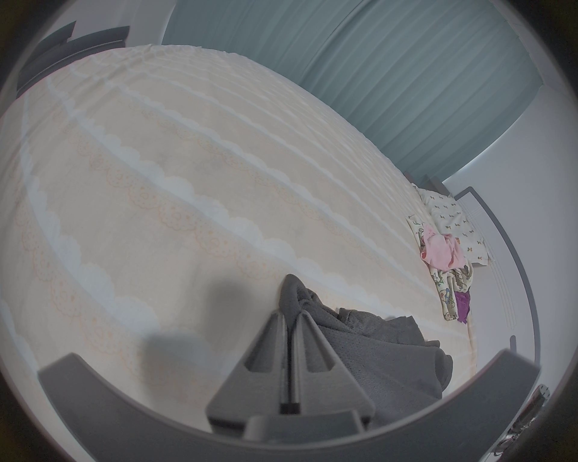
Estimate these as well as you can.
Please tell me the depth of the surface at column 285, row 262 as seen from the camera. Tell me briefly.

I'd say 11.3 centimeters.

Kindly provide the distance between the surface at column 260, row 263 and the surface at column 348, row 310. Tell me briefly.

The distance is about 8.3 centimeters.

The surface at column 238, row 189: less than 7.8 centimeters from camera? Return a boolean.

false

Depth reading at the surface at column 260, row 263? Tell me briefly.

It's 10.3 centimeters away.

Is the surface at column 348, row 310 nearer than 5.2 centimeters to the camera or not? Return a boolean.

false

